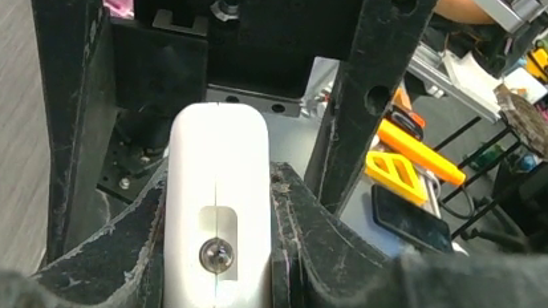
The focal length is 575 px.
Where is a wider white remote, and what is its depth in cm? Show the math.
Pixel: (215, 303)
Edge pixels: (166, 255), (270, 255)
Size in pixels = 270 - 166 = 104 px
True size ≈ 1.6 cm
Distance = focal length * true size / size in pixels = 575 * 1.6 / 104 = 8.8 cm
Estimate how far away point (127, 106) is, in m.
0.241
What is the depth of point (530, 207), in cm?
265.9
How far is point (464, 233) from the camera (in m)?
2.691
